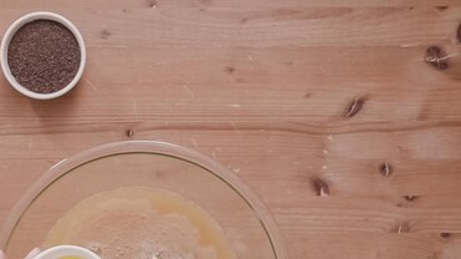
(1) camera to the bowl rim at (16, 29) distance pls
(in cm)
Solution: 101.7 centimeters.
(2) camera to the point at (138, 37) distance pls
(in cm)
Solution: 103.7 centimeters.
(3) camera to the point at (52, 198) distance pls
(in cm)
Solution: 101.0 centimeters.
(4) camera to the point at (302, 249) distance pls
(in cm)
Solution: 103.4 centimeters.
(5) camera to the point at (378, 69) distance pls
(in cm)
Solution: 104.3 centimeters.
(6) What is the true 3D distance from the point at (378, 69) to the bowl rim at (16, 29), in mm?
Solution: 359 millimeters.
